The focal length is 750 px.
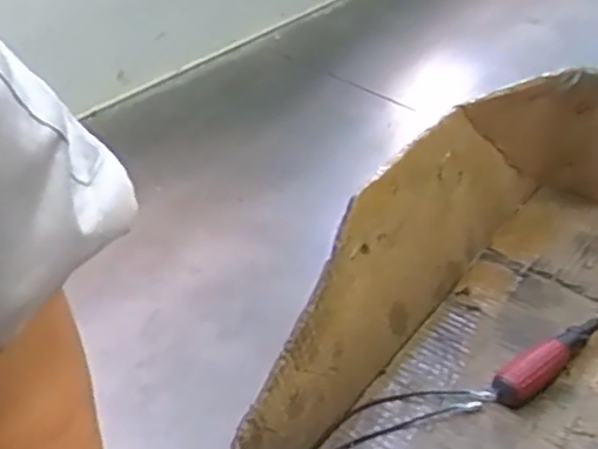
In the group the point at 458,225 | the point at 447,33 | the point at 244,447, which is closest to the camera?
the point at 244,447

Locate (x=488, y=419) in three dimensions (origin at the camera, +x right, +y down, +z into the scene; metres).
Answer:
(0.153, 0.158, 0.604)

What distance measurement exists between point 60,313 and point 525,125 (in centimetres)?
58.0

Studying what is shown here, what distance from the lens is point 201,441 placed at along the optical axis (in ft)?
5.04

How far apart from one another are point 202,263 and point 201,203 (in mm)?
240

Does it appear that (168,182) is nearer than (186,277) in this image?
No

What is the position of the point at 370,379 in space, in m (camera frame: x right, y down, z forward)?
(0.060, 0.129, 0.626)

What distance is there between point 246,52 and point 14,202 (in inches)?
95.92

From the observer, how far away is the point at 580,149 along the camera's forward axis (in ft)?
2.59

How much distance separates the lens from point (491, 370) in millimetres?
637

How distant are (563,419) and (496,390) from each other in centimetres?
5.7

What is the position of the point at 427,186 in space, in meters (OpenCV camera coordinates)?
(0.116, -0.035, 0.676)

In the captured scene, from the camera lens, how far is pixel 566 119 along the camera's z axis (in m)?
0.77

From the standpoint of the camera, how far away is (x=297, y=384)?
22.13 inches

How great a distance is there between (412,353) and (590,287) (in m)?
0.20

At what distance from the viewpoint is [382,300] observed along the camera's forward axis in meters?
0.64

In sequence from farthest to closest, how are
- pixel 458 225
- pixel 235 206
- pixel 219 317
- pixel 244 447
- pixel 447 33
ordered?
1. pixel 447 33
2. pixel 235 206
3. pixel 219 317
4. pixel 458 225
5. pixel 244 447

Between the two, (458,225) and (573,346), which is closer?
(573,346)

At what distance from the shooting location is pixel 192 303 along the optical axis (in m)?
1.74

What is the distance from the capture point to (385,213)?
63.2 centimetres

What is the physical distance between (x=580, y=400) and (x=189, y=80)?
6.690ft

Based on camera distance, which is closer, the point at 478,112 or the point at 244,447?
the point at 244,447

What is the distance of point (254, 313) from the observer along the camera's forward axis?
5.635 ft
